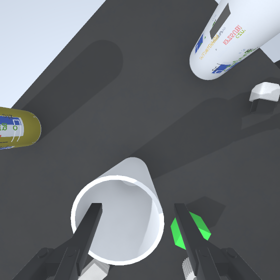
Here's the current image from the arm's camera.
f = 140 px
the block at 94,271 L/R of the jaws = left
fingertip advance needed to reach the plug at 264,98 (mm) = 77
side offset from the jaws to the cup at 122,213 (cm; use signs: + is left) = 1.7
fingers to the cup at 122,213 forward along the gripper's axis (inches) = 0.9
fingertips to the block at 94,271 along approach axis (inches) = 2.1
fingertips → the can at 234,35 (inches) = 6.3
